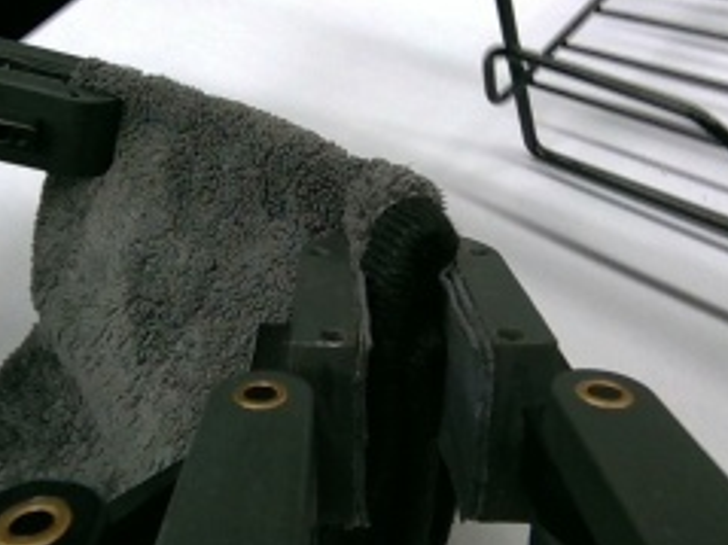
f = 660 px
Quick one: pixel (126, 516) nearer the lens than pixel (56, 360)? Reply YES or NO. YES
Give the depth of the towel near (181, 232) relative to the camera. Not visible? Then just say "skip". About 6.4 inches
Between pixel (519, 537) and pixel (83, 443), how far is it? About 4.5 inches
